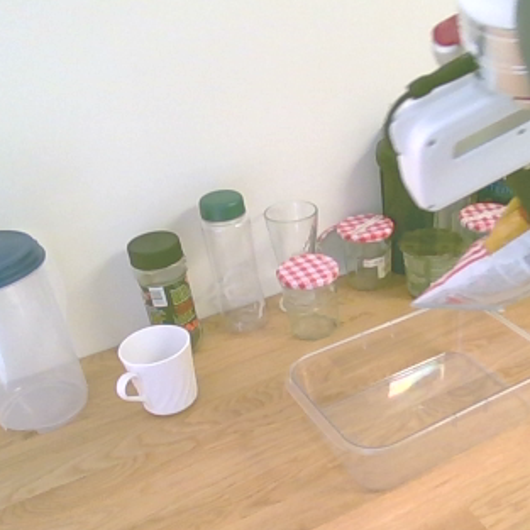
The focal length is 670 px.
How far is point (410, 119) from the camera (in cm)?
41.9
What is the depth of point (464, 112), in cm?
41.3
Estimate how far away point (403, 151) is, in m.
0.44
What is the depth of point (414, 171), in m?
0.44
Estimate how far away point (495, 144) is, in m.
0.45
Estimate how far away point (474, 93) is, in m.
0.41
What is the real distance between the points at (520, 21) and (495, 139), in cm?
16.3
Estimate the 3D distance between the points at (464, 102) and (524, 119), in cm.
5.0
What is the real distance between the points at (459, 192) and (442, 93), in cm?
7.5
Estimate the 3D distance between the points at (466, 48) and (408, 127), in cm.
5.6
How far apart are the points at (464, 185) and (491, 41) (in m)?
0.11
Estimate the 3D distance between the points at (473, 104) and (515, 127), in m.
0.04
